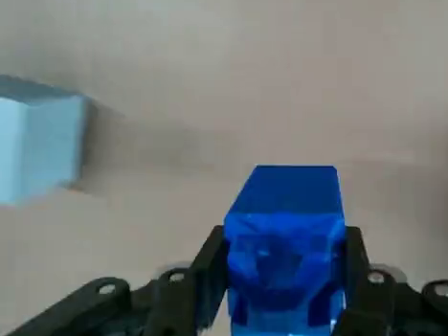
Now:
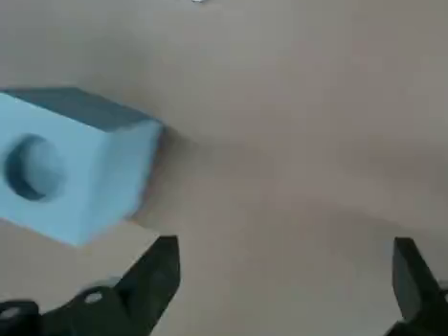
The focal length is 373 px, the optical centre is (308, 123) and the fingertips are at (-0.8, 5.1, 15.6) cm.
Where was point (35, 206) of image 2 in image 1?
out of view
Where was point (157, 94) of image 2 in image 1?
[78, 73]
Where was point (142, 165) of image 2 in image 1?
[71, 136]
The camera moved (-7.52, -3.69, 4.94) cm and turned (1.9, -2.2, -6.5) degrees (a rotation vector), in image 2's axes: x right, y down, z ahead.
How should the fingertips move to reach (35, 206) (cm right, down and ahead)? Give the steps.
Same point in image 1: out of view, so can't triangulate
Depth: about 26.7 cm
Right of the camera: about -19.7 cm
Down from the camera: about 6.0 cm
From the fingertips = (right, down, depth) - fingertips = (-19.7, 6.0, 26.7) - (-0.8, 5.1, 15.6) = (-18.9, 0.9, 11.1) cm
Would closing now pinch that exact spot? no
